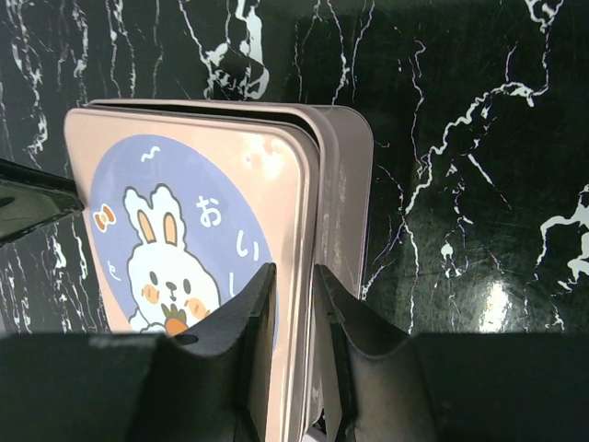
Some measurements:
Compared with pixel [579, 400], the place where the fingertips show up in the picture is higher.
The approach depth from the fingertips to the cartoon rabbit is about 3 cm.
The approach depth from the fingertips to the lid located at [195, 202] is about 5 cm.
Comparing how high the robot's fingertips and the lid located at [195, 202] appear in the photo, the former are lower.
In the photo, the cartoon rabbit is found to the left of the gripper.
